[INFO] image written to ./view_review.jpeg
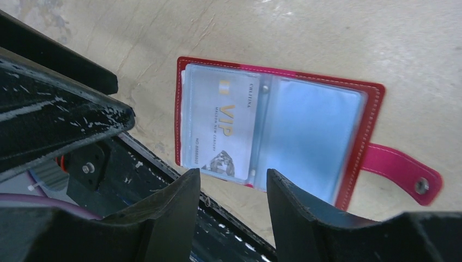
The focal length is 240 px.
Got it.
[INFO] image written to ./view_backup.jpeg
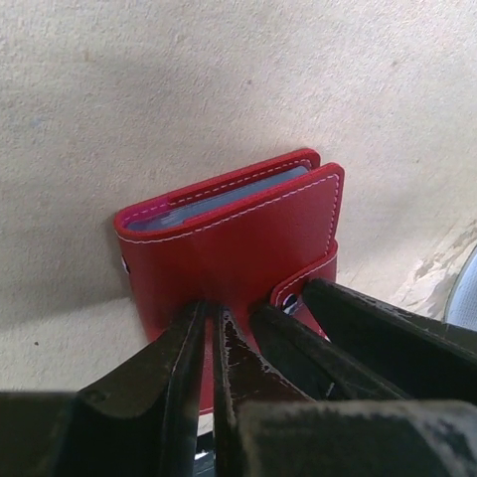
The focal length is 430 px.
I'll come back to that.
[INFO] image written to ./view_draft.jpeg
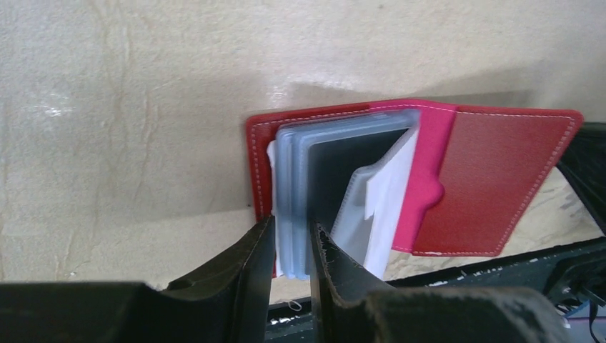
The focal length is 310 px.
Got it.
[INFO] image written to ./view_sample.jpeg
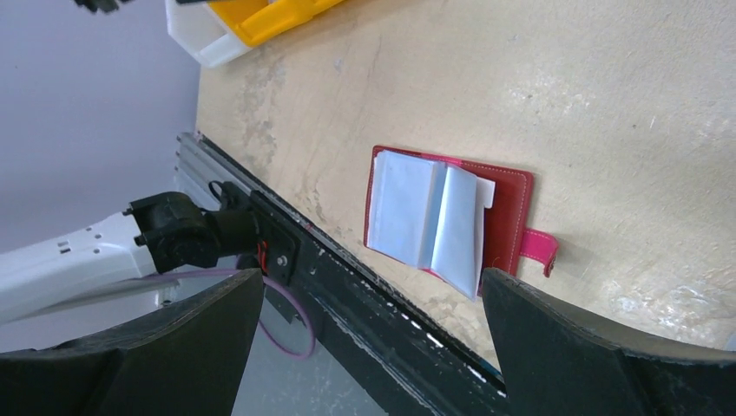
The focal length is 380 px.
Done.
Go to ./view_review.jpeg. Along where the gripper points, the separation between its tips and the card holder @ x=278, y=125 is 45 mm.
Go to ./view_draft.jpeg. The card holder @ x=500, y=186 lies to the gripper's right.
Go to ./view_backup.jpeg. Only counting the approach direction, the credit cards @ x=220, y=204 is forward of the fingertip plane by 21 mm.
